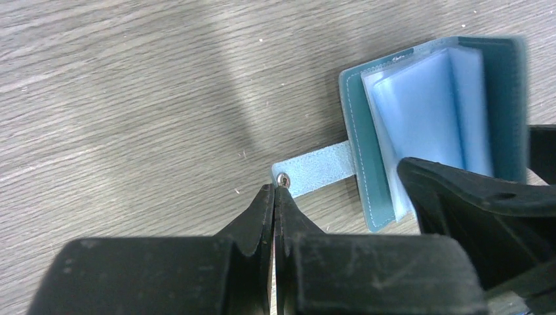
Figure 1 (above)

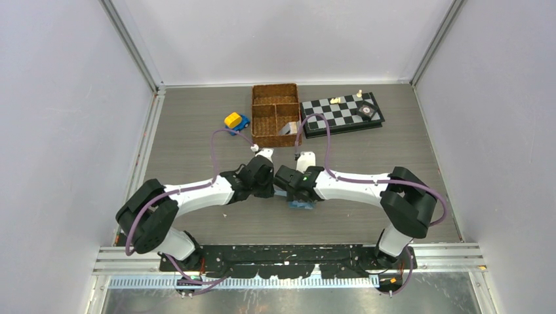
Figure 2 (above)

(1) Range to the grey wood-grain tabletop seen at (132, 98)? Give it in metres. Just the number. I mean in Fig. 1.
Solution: 0.140
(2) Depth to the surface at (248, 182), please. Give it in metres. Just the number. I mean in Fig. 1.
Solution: 0.169
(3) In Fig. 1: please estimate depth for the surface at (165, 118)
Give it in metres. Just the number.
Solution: 0.147
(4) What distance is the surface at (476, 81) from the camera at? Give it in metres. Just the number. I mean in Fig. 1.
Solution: 0.160
